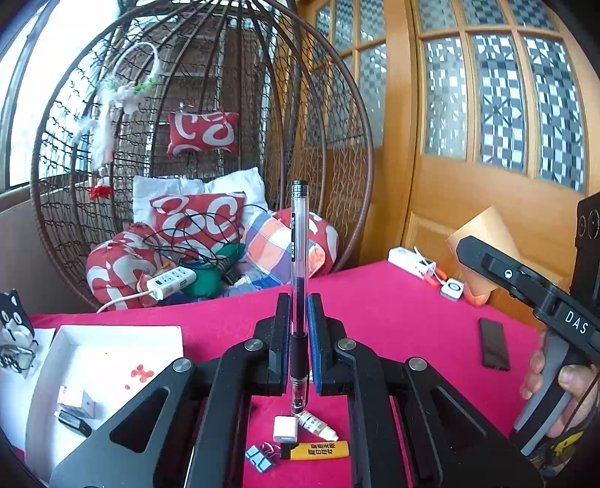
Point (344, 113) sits 73.0 centimeters from the camera.
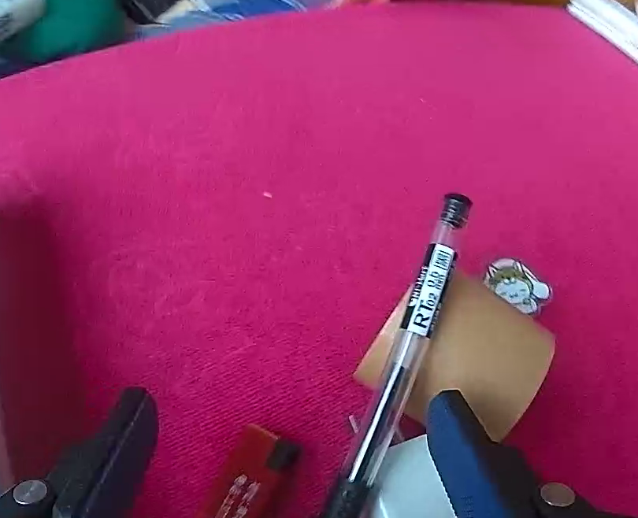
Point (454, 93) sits 29.9 centimeters from the camera.
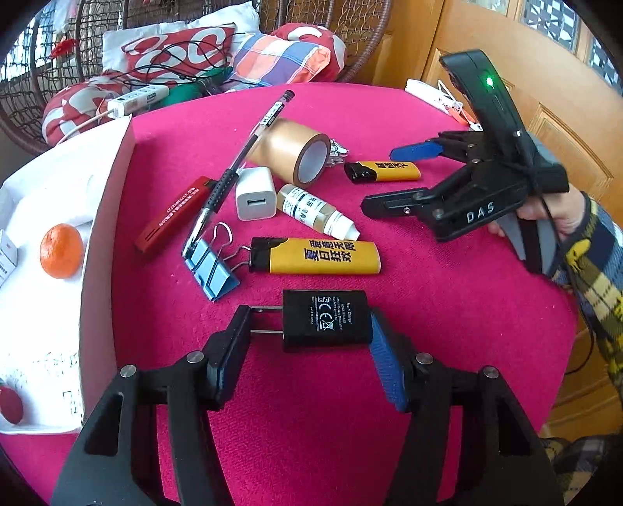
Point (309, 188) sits 19.3 centimeters from the camera.
